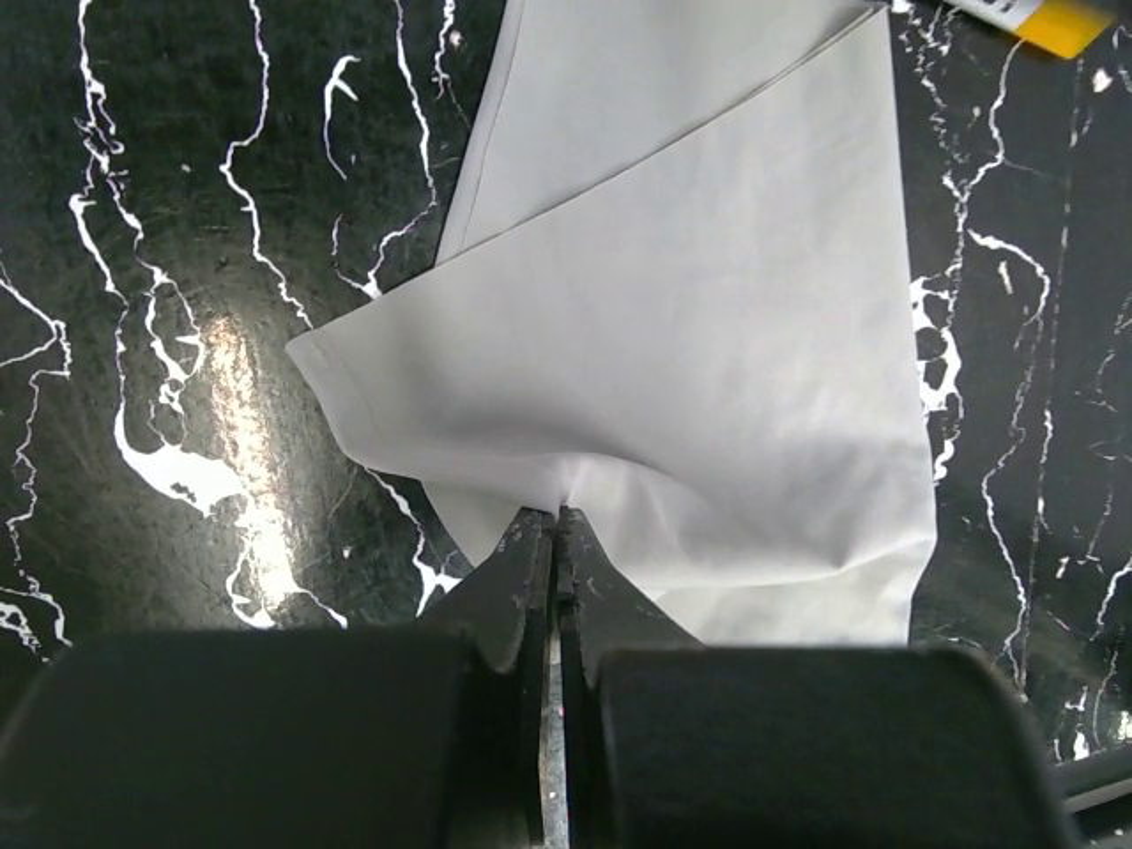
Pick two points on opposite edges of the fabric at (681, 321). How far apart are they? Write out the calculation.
True size ≈ 17.0 cm
Endpoints: (333, 321), (910, 321)
Size in the image = 910 - 333 = 577 px
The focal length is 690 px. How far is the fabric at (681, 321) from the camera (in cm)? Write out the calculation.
Distance = focal length × true size / size in the image = 690 × 17.0 / 577 = 20.3 cm
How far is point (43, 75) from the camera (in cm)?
14.8
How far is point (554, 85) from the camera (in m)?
0.17
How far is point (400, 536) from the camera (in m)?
0.19
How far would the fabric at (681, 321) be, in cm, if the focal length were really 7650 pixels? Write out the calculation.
Distance = focal length × true size / size in the image = 7650 × 17.0 / 577 = 225.4 cm
